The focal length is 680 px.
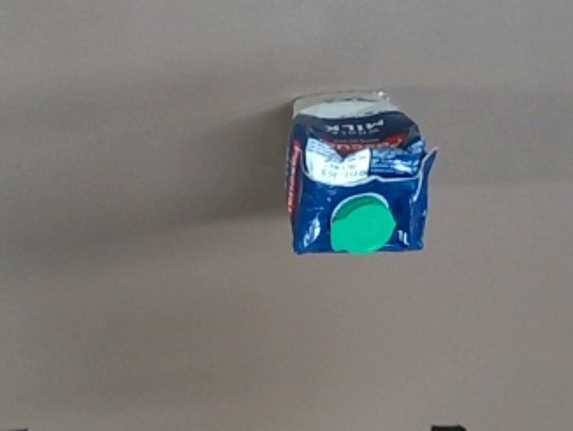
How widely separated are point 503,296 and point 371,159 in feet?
0.973

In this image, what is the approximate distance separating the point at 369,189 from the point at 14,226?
34.5cm

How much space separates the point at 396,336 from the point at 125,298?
23.6 cm

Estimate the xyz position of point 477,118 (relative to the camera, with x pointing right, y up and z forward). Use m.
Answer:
(0.151, 0.077, 0.538)

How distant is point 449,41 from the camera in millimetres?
520

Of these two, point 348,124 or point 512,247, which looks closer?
point 348,124

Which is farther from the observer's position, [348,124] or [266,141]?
[266,141]

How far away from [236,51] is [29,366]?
0.333m

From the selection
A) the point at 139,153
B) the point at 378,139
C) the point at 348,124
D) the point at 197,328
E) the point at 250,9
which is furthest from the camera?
the point at 197,328

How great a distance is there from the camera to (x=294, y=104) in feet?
1.732

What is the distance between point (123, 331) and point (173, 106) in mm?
203

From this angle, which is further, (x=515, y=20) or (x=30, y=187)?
(x=30, y=187)

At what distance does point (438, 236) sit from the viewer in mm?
568

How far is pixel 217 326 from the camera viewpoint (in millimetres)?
593

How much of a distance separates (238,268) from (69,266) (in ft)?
0.470

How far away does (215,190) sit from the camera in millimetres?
556

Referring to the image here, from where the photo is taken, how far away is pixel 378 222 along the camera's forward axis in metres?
0.351

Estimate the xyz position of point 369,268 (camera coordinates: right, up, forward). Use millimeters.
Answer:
(70, -44, 577)

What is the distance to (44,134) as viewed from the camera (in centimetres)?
54.1

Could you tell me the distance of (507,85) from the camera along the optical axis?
53.0 centimetres

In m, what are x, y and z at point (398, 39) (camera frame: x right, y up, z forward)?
(0.086, 0.135, 0.519)

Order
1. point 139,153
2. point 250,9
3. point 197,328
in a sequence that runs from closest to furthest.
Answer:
point 250,9 → point 139,153 → point 197,328

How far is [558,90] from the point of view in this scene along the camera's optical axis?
1.743 ft
